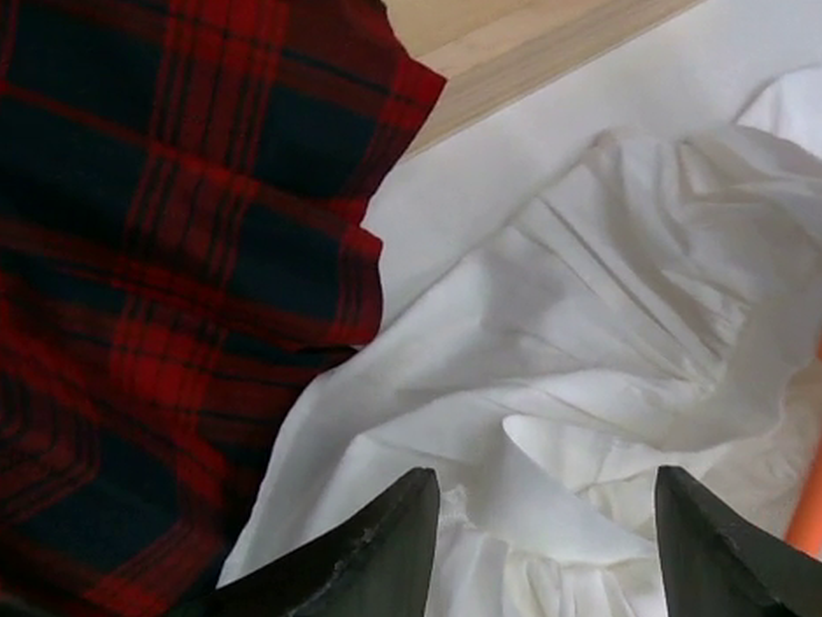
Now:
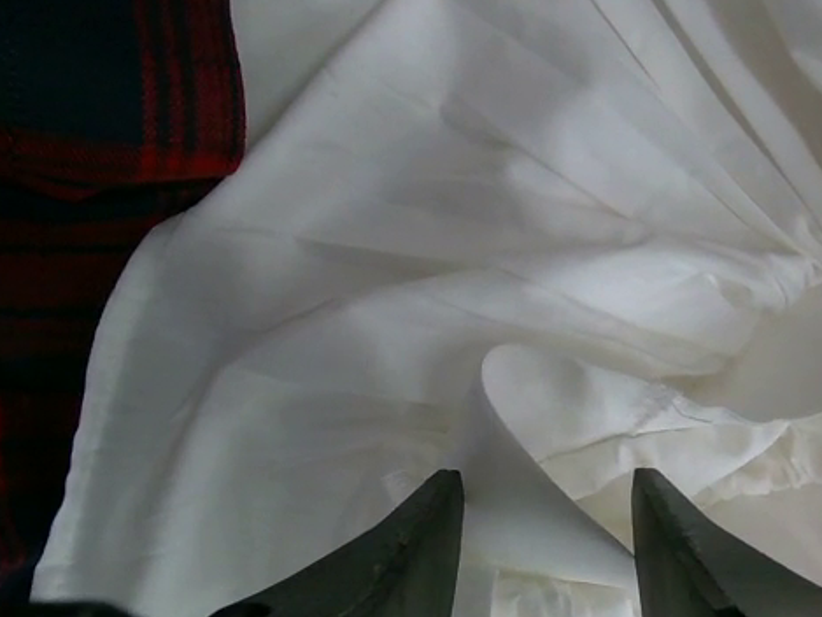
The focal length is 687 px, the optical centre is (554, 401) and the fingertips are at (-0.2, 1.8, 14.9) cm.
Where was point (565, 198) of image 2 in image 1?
[551, 353]
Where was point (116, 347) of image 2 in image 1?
[289, 437]
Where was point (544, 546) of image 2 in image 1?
[542, 530]
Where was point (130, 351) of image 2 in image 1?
[296, 440]
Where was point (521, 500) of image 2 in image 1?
[528, 502]
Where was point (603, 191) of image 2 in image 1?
[573, 351]
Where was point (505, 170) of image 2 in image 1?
[517, 343]
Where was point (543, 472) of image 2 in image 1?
[544, 484]
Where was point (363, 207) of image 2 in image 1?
[433, 368]
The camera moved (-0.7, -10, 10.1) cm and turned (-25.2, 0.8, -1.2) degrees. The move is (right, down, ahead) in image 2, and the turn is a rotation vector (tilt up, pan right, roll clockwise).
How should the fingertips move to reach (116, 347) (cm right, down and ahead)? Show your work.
In image 1: (289, 437)
Lens distortion: small
Corrected for the turn = (289, 437) rotated by (25.2, -0.8, 1.2) degrees = (258, 113)
Shift in y = 113 − 347 = -234 px
Pixels from centre = 113 − 401 = -288 px
Depth = (focal length × move down − pixels from centre × move ahead) / shift = (687 × (-10) − (-288) × 10.1) / (-234) = (-6870 − (-2908.8)) / (-234) = -3961.2 / (-234) = 16.9 cm
Right of the camera = (x − centre x) × depth / focal length = (116 − 554) × 16.9 / 687 = -10.8 cm
Down from the camera = (y − centre y) × depth / focal length = (347 − 401) × 16.9 / 687 = -1.3 cm
From the fingertips = (right, down, depth) − fingertips = (-10.8, -1.3, 16.9) − (-0.2, 1.8, 14.9) = (-10.6, -3.1, 2.0) cm
Would closing now pinch that exact spot? no
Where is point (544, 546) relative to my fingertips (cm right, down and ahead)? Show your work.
In image 1: (542, 530)
Lens distortion: small
Corrected for the turn = (542, 530) rotated by (25.2, -0.8, 1.2) degrees = (532, 222)
Shift in y = 222 − 546 = -324 px
Pixels from centre = 222 − 401 = -179 px
Depth = (focal length × move down − pixels from centre × move ahead) / shift = (687 × (-10) − (-179) × 10.1) / (-324) = (-6870 − (-1807.9)) / (-324) = -5062.1 / (-324) = 15.6 cm
Right of the camera = (x − centre x) × depth / focal length = (544 − 554) × 15.6 / 687 = -0.2 cm
Down from the camera = (y − centre y) × depth / focal length = (546 − 401) × 15.6 / 687 = 3.3 cm
From the fingertips = (right, down, depth) − fingertips = (-0.2, 3.3, 15.6) − (-0.2, 1.8, 14.9) = (0.0, 1.5, 0.7) cm
Would closing now pinch that exact spot? maybe
